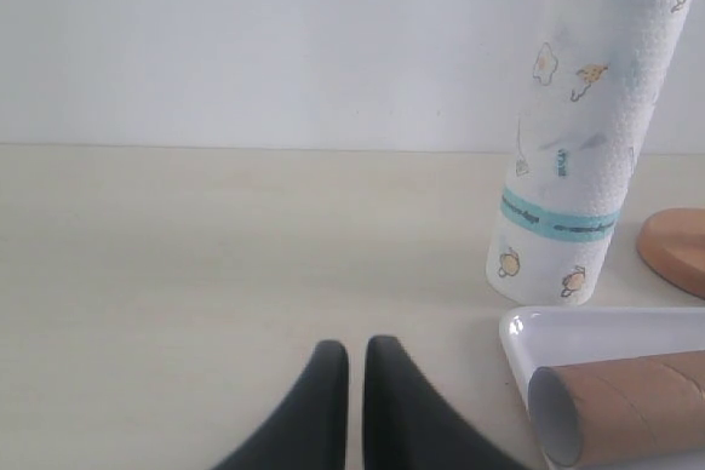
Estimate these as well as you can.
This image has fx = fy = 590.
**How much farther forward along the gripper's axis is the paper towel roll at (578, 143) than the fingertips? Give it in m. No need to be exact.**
0.27 m

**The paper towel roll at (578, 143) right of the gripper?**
Yes

